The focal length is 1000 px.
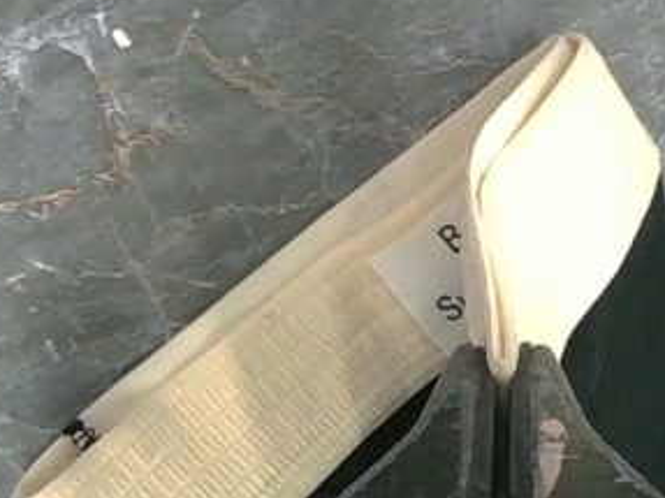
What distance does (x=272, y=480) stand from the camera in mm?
198

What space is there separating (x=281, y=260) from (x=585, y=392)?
77 mm

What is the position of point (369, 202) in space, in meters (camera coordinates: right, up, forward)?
(0.008, 0.010, 0.209)

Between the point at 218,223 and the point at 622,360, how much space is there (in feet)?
0.33

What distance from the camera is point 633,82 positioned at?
0.775ft

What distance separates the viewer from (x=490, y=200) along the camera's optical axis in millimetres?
162

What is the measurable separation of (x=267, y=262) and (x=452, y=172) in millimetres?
42

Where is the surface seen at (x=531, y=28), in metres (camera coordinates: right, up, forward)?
(0.046, 0.051, 0.227)

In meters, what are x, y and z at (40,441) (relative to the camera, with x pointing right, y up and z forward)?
(-0.051, -0.035, 0.194)

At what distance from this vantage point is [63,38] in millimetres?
195

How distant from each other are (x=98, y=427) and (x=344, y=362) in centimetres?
4.6

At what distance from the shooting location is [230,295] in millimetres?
203

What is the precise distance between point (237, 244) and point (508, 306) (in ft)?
0.24

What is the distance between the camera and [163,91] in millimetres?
200

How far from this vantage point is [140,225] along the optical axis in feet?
0.65

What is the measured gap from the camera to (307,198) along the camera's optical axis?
0.689 feet

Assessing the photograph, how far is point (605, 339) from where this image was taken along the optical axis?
0.752 ft

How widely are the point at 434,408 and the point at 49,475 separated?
0.10 meters
